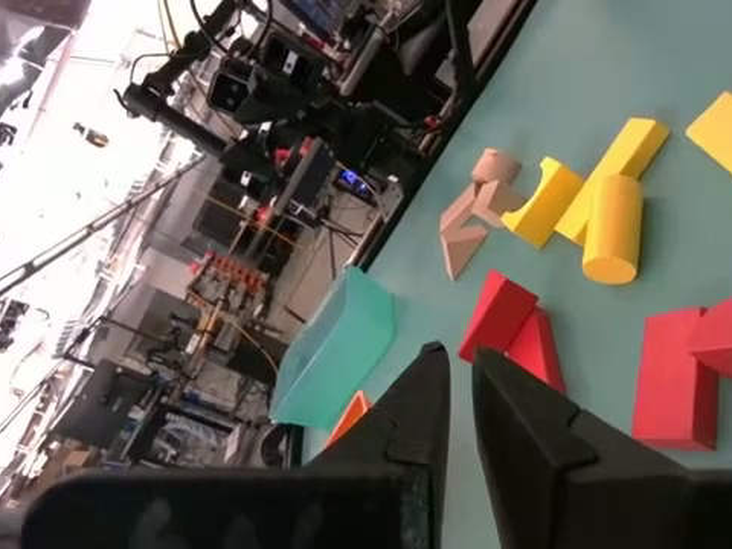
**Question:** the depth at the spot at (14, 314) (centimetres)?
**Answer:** The depth is 356.0 cm.

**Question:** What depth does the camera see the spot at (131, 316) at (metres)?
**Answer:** Maybe 3.779 m.

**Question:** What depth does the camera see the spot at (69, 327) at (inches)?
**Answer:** About 144.3 in from the camera.

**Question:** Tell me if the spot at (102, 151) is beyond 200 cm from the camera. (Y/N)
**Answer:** Y

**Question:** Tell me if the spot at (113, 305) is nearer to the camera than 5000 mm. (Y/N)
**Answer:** Y

